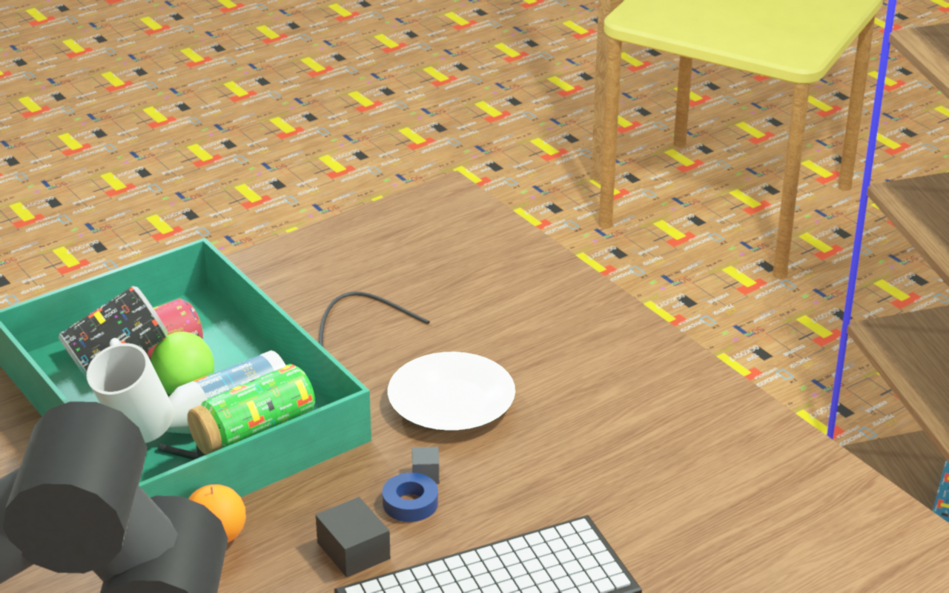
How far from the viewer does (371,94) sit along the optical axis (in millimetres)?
4234

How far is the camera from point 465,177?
267.8 centimetres

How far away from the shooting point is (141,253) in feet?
12.091

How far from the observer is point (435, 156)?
400.1 centimetres

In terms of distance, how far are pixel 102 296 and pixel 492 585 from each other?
27.52 inches

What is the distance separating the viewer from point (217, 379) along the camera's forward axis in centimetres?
217.3

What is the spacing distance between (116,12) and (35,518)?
3.122 m

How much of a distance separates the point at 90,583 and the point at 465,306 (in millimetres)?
658

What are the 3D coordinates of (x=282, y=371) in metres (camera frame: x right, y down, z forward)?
(-0.221, 0.087, 2.116)

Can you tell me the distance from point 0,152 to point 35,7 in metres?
0.720

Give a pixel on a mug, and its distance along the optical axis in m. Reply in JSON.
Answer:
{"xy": [131, 388], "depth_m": 2.043}

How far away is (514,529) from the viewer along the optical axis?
205.1 centimetres

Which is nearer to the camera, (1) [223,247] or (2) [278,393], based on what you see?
(2) [278,393]

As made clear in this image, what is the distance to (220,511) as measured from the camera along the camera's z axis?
1992 millimetres

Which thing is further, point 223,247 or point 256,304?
point 223,247

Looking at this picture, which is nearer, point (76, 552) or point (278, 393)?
point (76, 552)

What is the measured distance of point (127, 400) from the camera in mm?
2053

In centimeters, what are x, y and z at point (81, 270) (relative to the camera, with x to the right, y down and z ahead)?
(-77.5, -5.1, 363.2)
